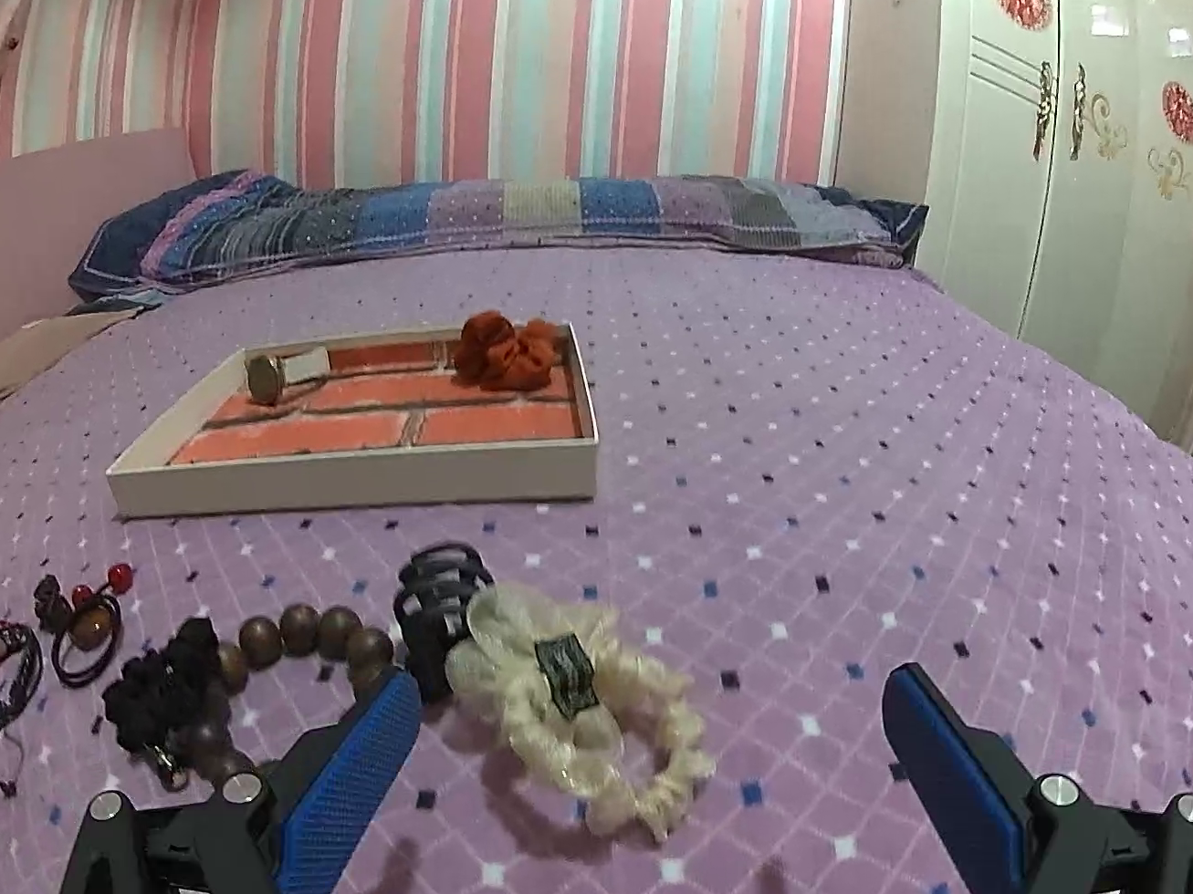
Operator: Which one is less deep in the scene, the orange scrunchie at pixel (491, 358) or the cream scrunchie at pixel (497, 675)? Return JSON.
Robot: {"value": "cream scrunchie"}
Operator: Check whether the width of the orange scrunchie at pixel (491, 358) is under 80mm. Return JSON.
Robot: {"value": true}
